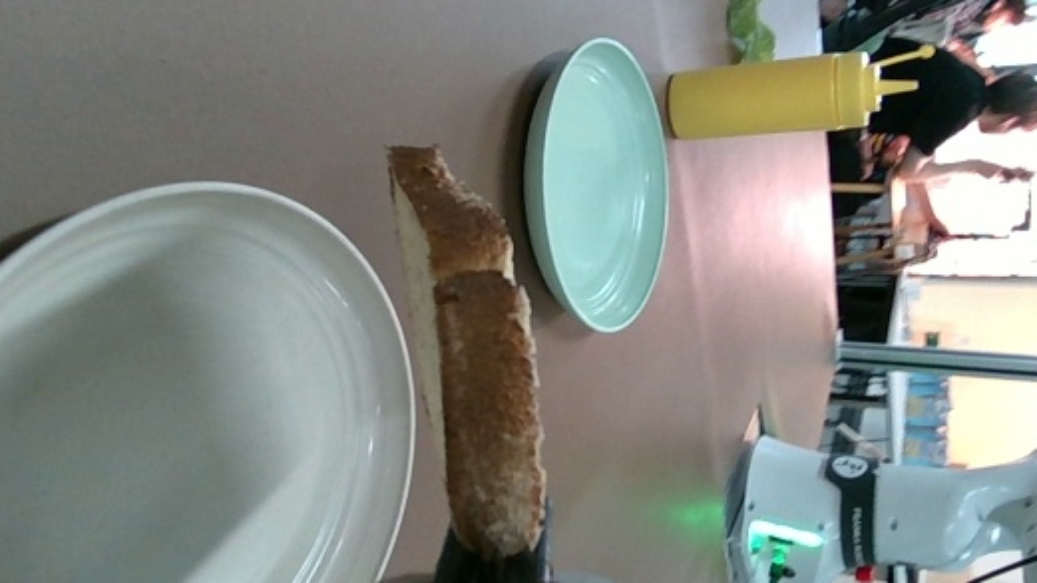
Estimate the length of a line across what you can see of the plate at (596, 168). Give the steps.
Actual size ≈ 19.8 cm
Opposite edges: (597, 38), (597, 329)
Size in pixels = 329 - 38 = 291 px
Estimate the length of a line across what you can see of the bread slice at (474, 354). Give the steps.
Actual size ≈ 7.8 cm
Opposite edges: (449, 170), (502, 556)
Size in pixels = sqrt((502 - 449)^2 + (556 - 170)^2) = 390 px
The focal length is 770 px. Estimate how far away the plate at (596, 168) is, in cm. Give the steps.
Distance = focal length * actual size / size in pixels = 770 * 19.8 / 291 = 52.4 cm
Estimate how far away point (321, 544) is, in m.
0.32
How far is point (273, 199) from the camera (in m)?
0.28
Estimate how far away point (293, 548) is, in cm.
30.6
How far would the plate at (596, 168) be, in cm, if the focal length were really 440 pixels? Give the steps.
Distance = focal length * actual size / size in pixels = 440 * 19.8 / 291 = 29.9 cm
